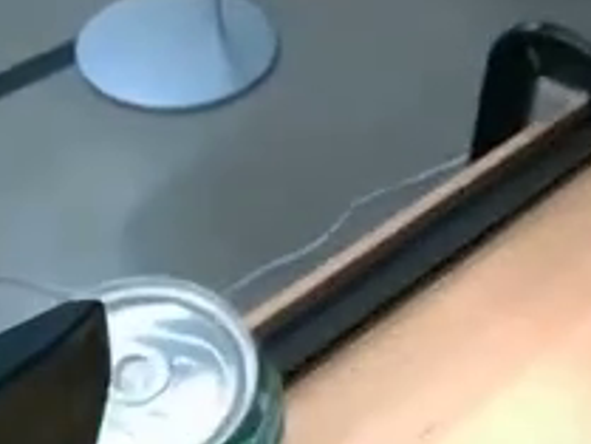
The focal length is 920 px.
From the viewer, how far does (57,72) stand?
6.079ft

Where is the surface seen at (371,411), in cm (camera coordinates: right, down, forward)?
(2.9, 7.0, 34.2)

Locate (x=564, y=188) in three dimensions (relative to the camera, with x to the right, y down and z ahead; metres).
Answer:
(0.125, -0.016, 0.420)

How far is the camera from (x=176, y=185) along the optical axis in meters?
1.636

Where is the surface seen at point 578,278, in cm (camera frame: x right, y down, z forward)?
(12.0, 2.4, 38.4)

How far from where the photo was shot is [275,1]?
6.614 feet

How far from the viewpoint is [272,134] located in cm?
172.2

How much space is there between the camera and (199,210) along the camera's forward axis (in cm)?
159.2

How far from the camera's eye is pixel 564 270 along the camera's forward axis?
0.387m

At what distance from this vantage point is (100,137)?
1.720m

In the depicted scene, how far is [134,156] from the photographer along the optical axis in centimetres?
168.3

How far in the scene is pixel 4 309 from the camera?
4.770 ft
